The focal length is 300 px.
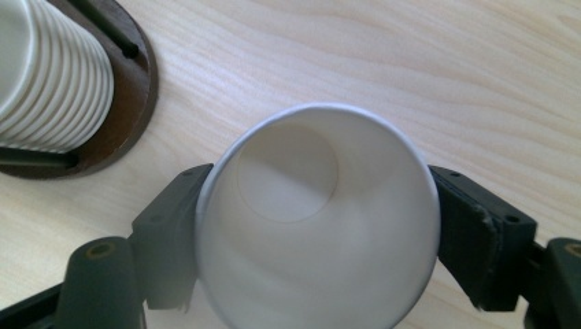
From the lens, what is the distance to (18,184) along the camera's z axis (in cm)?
16.0

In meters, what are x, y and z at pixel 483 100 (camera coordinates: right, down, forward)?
(0.112, -0.037, 0.172)

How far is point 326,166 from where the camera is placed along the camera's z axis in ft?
0.54

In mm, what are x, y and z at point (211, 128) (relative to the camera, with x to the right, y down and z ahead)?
(-43, -20, 165)

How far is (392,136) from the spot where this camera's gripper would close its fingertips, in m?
0.04

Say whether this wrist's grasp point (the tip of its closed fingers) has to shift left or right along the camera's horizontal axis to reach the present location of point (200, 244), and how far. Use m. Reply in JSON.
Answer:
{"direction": "left", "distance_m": 0.033}

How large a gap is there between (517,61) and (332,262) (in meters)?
0.16

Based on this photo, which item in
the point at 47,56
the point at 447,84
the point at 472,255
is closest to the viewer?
the point at 472,255

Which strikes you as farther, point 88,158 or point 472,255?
point 88,158

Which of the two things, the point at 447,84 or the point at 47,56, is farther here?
the point at 447,84

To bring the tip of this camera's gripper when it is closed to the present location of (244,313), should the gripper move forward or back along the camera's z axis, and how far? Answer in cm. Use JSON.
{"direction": "back", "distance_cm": 2.9}

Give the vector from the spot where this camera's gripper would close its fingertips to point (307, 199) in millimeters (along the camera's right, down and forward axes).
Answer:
(1, 13, 52)

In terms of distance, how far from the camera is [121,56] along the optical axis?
6.01 inches

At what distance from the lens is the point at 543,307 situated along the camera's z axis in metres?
0.06

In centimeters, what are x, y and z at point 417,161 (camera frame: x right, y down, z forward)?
(3.6, -0.1, 8.5)

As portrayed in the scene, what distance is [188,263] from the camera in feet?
0.24

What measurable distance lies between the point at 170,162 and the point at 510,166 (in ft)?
0.64

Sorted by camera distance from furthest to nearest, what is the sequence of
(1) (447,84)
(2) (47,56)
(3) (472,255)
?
(1) (447,84) → (2) (47,56) → (3) (472,255)

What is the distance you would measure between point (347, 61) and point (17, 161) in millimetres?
161

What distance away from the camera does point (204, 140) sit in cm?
16.4

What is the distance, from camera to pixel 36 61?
4.06 inches

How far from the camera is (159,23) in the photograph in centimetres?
16.5

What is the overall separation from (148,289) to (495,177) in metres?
0.18

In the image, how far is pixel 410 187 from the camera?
0.09 meters

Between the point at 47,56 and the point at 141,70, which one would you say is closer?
the point at 47,56

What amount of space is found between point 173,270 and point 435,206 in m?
0.07

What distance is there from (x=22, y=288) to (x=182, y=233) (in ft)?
0.51
